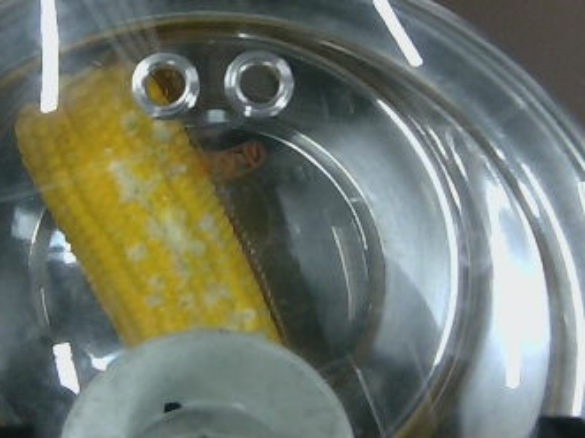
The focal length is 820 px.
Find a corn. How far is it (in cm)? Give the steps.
Position in the image: (121, 177)
Opposite edges: (80, 259), (213, 186)
Apparent size = sqrt((213 - 80)**2 + (259 - 186)**2) = 152 px
Actual size ~ 4.9 cm
Distance = focal length * actual size / apparent size = 820 * 4.9 / 152 = 26.4 cm
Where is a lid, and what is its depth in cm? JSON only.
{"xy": [188, 128], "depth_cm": 26.7}
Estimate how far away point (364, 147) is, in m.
0.28
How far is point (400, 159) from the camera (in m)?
0.28
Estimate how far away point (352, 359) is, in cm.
30.2
